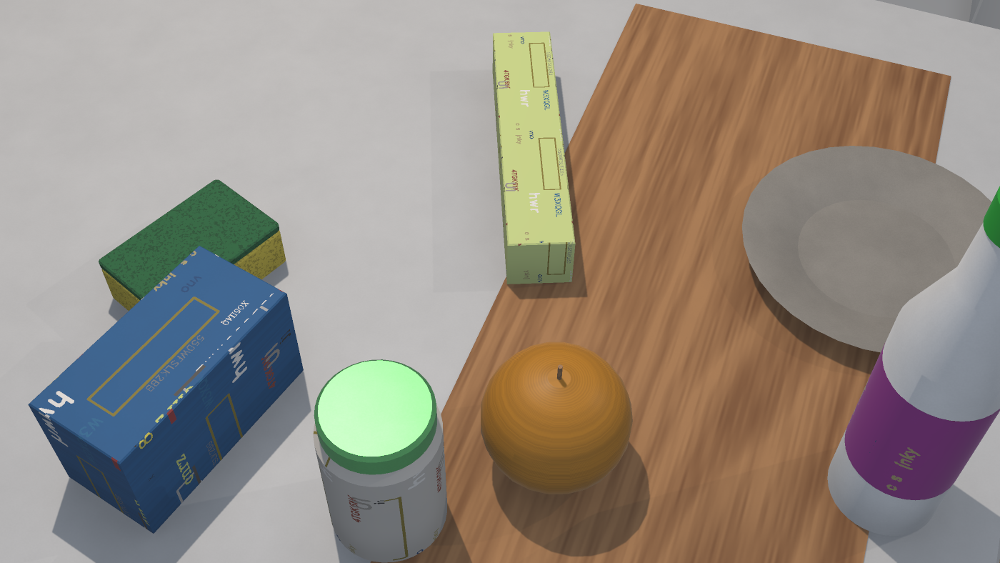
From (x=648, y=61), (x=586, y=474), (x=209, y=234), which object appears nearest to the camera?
(x=586, y=474)

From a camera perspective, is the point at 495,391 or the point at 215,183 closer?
the point at 495,391

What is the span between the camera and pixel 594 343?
0.699 m

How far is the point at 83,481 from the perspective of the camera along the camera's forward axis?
0.627 m

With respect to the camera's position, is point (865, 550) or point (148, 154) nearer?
point (865, 550)

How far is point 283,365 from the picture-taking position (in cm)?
66.1

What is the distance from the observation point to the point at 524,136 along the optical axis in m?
0.757

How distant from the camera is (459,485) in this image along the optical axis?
63.6 cm

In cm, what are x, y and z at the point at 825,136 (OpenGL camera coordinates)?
(23.1, 10.3, -81.6)

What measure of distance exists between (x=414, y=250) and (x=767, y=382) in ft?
0.781

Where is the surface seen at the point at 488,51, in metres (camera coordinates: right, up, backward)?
(-0.009, 0.176, -0.874)

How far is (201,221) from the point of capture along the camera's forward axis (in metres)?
0.711

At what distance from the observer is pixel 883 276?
2.393 ft

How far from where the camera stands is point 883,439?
56.5 centimetres

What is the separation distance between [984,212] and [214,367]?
0.498 metres

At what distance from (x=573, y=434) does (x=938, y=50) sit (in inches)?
19.41

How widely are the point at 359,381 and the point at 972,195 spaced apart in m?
0.445
